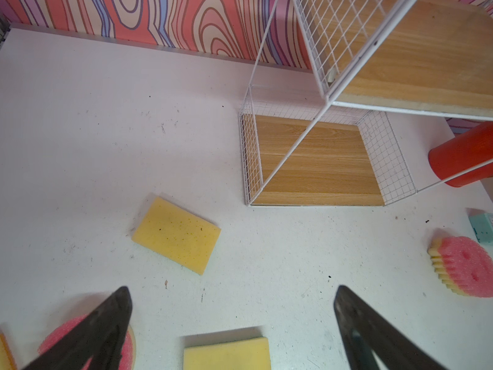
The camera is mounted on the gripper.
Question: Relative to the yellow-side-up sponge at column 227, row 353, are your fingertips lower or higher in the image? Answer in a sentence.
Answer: The fingertips are higher in the image.

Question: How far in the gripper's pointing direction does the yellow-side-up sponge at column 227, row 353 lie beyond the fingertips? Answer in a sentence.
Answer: For the fingertips to be even with the yellow-side-up sponge at column 227, row 353, the arm must advance 0.082m.

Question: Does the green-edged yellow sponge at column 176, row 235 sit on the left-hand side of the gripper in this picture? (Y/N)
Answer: Y

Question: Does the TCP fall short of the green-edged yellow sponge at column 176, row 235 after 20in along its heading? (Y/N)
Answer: N

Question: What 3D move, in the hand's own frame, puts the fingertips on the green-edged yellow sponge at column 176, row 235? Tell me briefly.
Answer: Move the gripper 0.082m to the left, 0.119m down and 0.180m forward.

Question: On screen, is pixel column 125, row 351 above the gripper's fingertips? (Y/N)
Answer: N.

